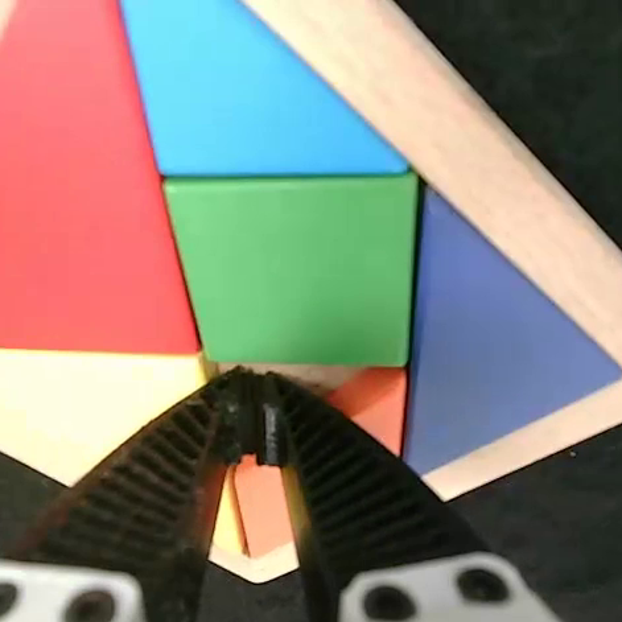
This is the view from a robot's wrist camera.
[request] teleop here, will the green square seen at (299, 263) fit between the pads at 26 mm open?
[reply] no
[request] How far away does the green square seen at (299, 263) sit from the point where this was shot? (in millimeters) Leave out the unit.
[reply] 98
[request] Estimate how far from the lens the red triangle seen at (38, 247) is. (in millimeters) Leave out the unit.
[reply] 101
